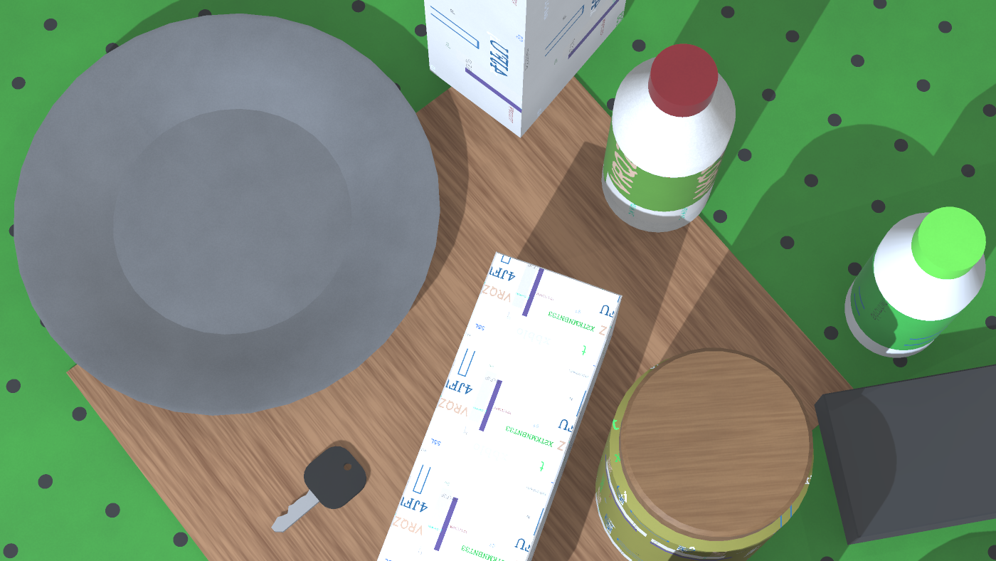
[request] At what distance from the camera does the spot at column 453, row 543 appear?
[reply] 75.3 cm
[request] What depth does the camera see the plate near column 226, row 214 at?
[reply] 86.8 cm
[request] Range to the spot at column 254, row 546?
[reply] 82.2 cm
